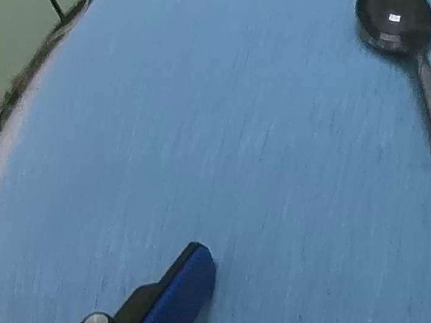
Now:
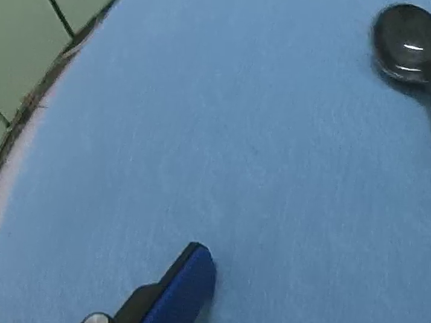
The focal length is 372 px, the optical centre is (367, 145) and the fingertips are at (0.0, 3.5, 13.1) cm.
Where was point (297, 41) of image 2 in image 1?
[285, 15]
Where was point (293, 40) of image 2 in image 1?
[281, 14]
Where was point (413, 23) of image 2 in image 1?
out of view
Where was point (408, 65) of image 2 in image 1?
[391, 34]
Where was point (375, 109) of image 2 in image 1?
[360, 79]
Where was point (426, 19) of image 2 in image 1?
out of view
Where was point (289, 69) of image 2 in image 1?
[277, 42]
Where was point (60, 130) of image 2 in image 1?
[52, 118]
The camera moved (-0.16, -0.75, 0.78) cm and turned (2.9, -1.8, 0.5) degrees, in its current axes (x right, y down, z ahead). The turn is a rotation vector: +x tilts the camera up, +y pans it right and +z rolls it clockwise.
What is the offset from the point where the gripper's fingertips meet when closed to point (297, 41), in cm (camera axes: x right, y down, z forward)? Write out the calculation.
Same point in image 1: (285, 15)
Lens distortion: too large to triangulate
Depth by eye ≈ 18.5 cm
Right of the camera ≈ -3.6 cm
Down from the camera ≈ -5.3 cm
Offset = (right, down, depth) − fingertips = (-3.6, -5.3, 18.5) − (0.0, 3.5, 13.1) = (-3.6, -8.8, 5.4) cm
Would closing now pinch that exact spot? no
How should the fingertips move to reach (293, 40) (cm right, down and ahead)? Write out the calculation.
Same point in image 1: (281, 14)
Lens distortion: too large to triangulate
Depth by eye ≈ 18.6 cm
Right of the camera ≈ -3.8 cm
Down from the camera ≈ -5.5 cm
Offset = (right, down, depth) − fingertips = (-3.8, -5.5, 18.6) − (0.0, 3.5, 13.1) = (-3.8, -9.0, 5.5) cm
Would closing now pinch that exact spot? no
